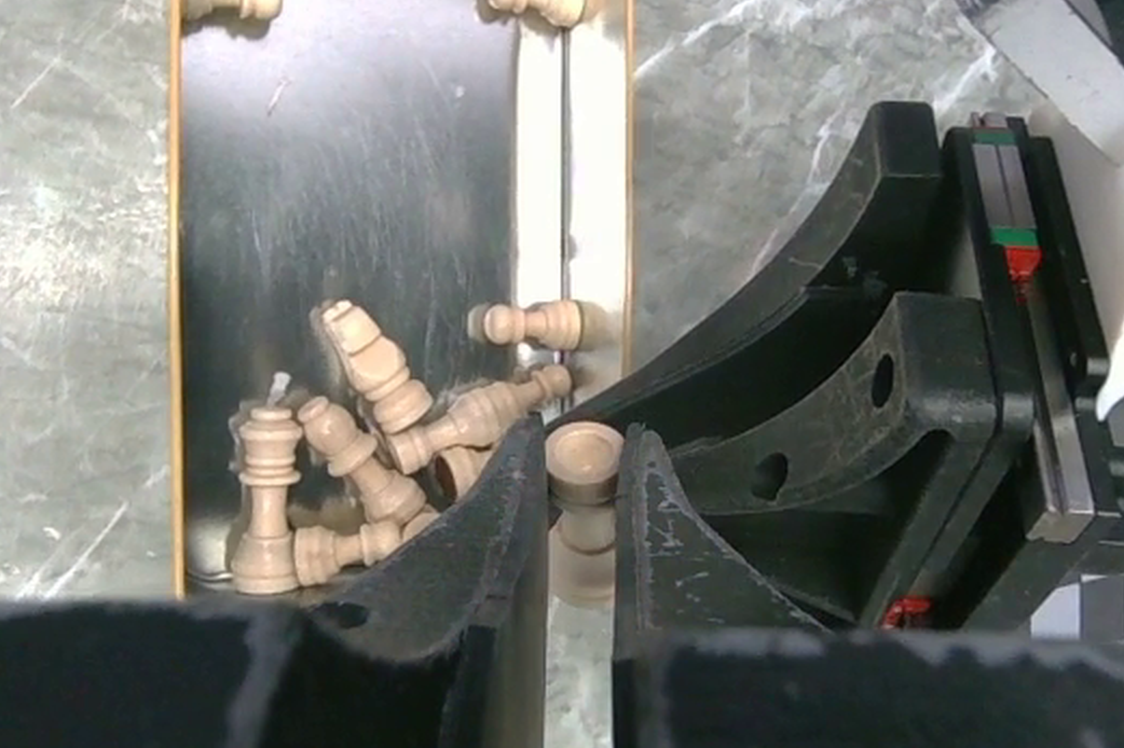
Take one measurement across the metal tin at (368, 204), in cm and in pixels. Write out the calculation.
Physical size ≈ 12.4 cm
Opposite edges: (170, 203), (628, 206)
Size in the image = √((628 − 170)² + (206 − 203)²) = 458 px
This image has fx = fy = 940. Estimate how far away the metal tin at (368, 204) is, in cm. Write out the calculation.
Depth = focal length × physical size ÷ size in the image = 940 × 12.4 ÷ 458 = 25.4 cm
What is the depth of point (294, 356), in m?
0.262
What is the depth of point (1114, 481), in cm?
12.7
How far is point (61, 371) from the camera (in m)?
0.238
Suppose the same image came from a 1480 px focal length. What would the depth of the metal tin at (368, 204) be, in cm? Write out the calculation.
Depth = focal length × physical size ÷ size in the image = 1480 × 12.4 ÷ 458 = 40.1 cm
